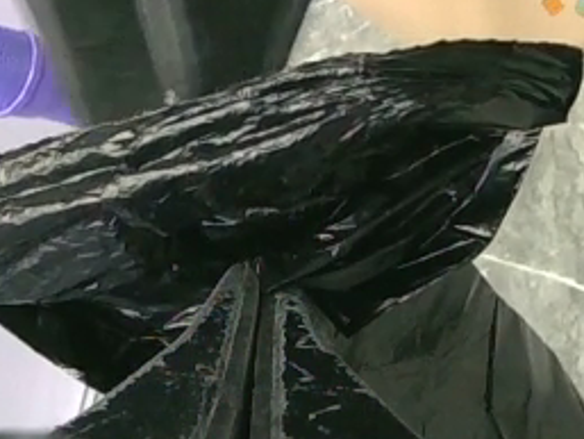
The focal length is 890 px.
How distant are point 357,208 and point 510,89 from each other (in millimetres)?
28

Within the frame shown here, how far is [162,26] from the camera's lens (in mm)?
135

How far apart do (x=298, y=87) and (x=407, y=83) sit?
15 mm

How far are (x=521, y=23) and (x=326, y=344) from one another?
44.7 cm

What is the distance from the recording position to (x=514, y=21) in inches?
20.22

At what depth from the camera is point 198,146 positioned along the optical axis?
0.397 feet

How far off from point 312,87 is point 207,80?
0.75 inches

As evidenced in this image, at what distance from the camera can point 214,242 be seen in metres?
0.131

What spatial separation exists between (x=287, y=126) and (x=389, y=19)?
0.448 meters

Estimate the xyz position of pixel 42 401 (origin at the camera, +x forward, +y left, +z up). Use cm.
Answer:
(72.0, 20.0, -14.5)

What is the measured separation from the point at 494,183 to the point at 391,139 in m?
0.021

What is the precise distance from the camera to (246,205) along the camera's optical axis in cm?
12.6

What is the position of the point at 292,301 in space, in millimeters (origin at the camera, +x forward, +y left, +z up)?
(127, 0, -12)

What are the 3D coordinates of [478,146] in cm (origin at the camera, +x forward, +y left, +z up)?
(13.1, -2.7, 1.1)

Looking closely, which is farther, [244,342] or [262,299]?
[262,299]

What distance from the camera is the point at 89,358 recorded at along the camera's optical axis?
0.477 ft

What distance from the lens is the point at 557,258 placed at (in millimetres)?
521

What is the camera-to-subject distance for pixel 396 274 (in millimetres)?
143

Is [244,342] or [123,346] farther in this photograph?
[123,346]

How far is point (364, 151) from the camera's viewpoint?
126 mm
